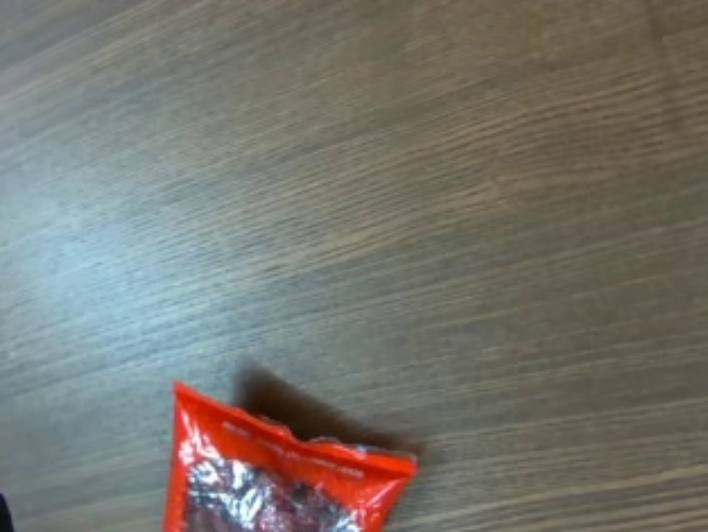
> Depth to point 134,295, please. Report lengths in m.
0.368
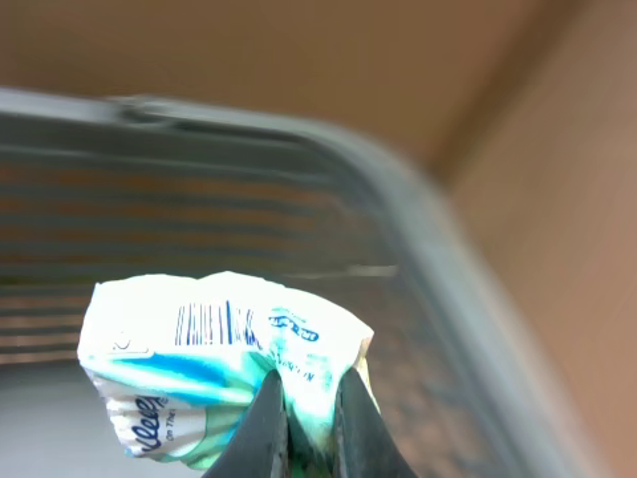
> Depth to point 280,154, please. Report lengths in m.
0.277
